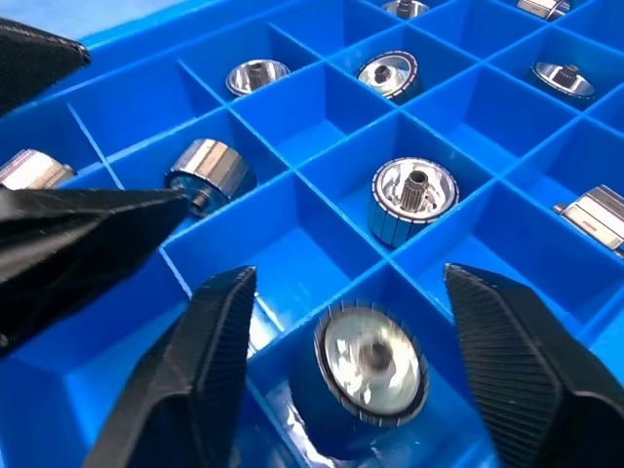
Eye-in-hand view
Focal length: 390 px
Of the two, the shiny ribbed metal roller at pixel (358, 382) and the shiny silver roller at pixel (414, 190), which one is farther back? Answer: The shiny silver roller
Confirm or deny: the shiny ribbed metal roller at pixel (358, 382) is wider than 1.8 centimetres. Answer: Yes
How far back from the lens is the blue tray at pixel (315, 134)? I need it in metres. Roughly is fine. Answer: 0.21 metres
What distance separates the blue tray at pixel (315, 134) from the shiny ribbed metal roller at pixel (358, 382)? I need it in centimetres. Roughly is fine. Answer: 14 centimetres
